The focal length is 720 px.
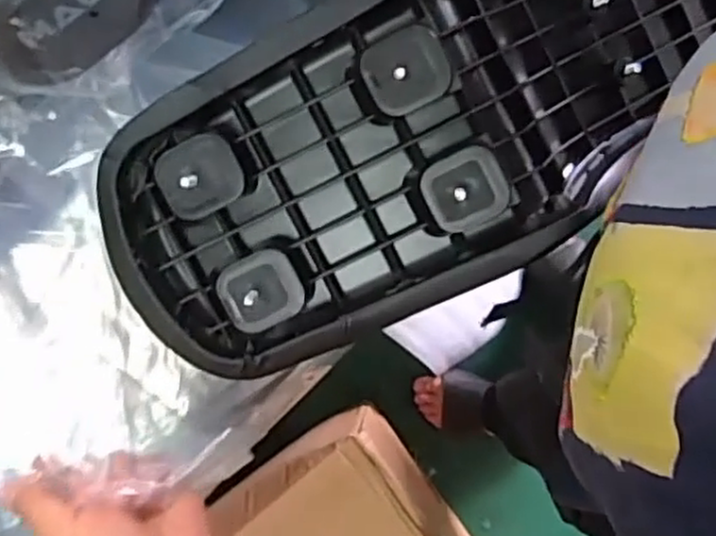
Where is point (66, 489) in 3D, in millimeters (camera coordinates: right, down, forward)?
(-156, 117, 415)

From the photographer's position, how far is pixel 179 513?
42.9 centimetres

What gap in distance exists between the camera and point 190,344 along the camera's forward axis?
1.512ft

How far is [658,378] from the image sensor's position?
0.837ft

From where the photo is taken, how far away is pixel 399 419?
4.160 feet

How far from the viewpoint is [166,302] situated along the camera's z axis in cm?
46.3

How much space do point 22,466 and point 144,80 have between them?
29.8 centimetres

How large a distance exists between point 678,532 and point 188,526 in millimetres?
269

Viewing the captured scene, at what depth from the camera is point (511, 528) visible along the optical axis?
3.963 ft

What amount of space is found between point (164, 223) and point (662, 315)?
304mm

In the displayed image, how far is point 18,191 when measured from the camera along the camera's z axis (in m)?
0.568

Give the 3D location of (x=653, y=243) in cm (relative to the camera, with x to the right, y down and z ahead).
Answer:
(12.0, -1.0, 28.8)

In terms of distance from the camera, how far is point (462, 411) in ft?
4.146

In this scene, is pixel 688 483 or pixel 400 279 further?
pixel 400 279

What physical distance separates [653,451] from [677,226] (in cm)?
8.9

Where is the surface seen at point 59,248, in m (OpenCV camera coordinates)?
(-0.229, -0.017, 0.575)

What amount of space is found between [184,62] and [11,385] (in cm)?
27.8

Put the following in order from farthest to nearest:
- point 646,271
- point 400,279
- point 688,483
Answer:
1. point 400,279
2. point 646,271
3. point 688,483

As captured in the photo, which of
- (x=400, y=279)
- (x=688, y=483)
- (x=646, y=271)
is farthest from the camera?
(x=400, y=279)

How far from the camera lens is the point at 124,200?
45.5 cm
